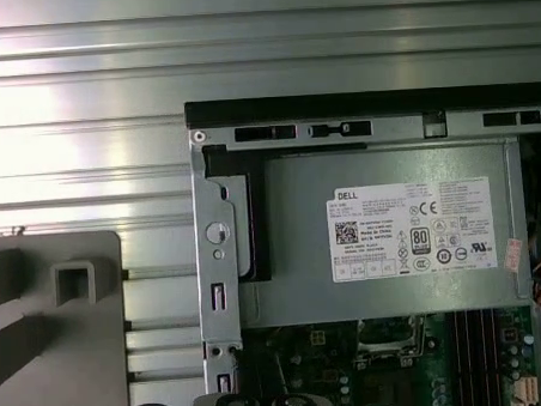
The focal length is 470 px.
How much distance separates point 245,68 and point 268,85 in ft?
0.075

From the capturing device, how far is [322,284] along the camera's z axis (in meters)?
0.220

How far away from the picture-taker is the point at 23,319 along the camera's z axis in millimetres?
337

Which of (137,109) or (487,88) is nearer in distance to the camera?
(487,88)

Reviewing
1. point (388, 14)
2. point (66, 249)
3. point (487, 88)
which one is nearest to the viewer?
point (487, 88)

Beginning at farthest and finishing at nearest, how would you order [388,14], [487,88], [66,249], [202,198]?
[388,14]
[66,249]
[487,88]
[202,198]

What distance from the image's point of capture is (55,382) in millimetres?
352

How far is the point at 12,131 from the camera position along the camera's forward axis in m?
0.356

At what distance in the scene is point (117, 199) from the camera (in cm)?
36.5

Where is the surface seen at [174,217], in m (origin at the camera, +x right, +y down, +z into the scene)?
(-0.076, 0.011, 0.369)

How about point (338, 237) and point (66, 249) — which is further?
point (66, 249)

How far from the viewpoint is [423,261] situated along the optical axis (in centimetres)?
22.5

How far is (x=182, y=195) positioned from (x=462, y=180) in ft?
0.702

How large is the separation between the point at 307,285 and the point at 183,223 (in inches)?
6.89

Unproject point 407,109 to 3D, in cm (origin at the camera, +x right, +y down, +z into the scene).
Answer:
(6.1, -4.2, 21.5)

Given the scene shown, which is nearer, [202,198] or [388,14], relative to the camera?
[202,198]

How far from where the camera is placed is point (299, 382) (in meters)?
0.355

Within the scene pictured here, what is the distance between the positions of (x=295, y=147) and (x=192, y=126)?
0.152 feet

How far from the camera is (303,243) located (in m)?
0.219

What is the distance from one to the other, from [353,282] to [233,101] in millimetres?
98

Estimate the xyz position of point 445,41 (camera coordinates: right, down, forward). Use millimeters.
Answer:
(144, -133, 396)

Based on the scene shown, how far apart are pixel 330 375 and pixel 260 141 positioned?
0.220 metres

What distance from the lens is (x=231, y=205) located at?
20.1 centimetres
